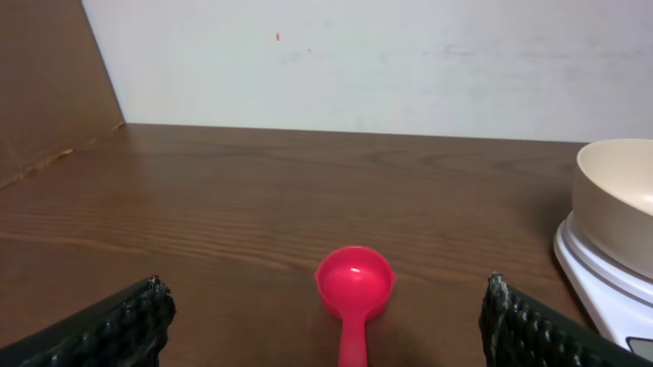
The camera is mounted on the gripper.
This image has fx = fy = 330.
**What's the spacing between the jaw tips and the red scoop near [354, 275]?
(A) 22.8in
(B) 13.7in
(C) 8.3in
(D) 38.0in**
(C)

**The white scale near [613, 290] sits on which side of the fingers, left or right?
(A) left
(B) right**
(B)

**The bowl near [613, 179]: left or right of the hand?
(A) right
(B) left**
(A)

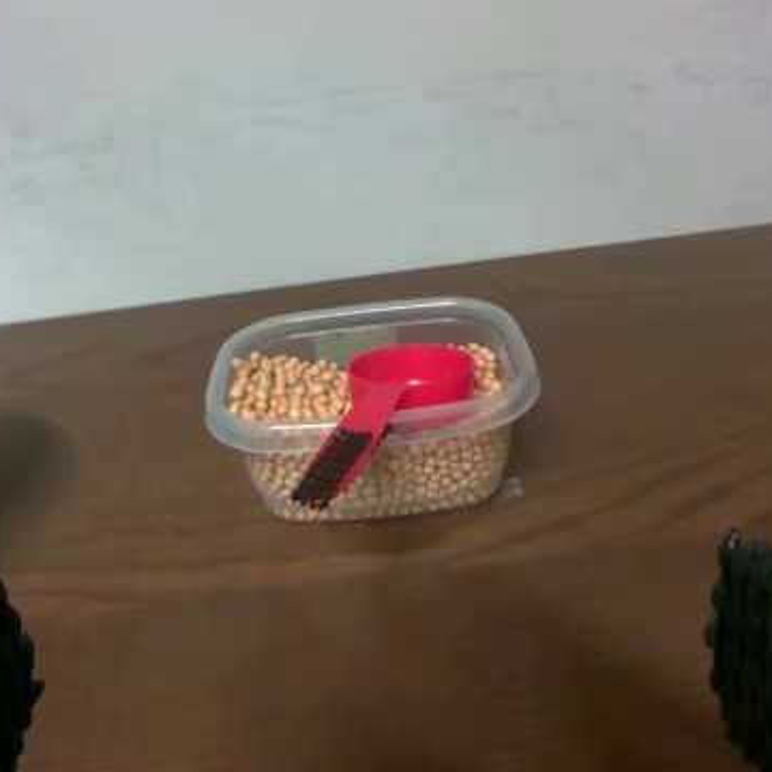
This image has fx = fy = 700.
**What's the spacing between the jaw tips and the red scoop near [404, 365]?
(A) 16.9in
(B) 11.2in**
(B)

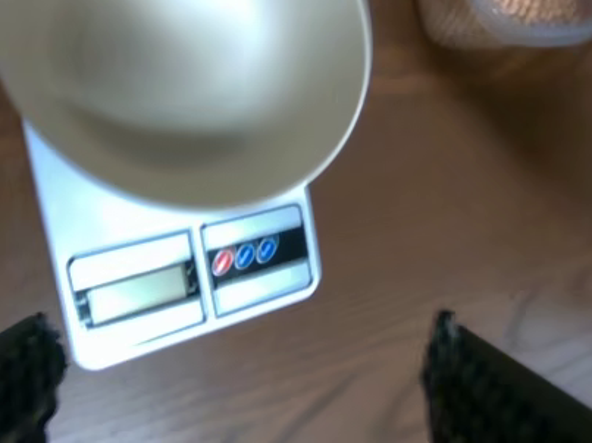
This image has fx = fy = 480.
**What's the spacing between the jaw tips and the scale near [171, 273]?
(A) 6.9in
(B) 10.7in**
(A)

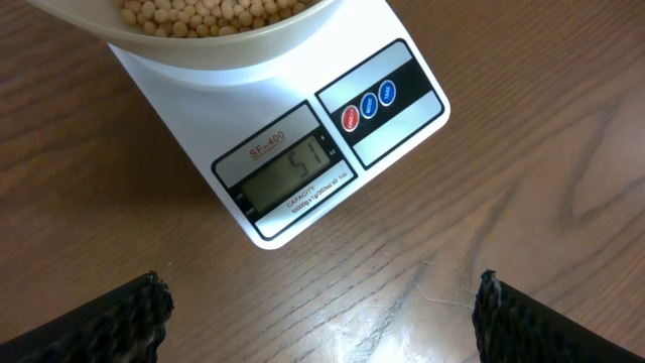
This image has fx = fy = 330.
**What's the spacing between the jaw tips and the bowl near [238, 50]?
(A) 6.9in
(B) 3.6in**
(B)

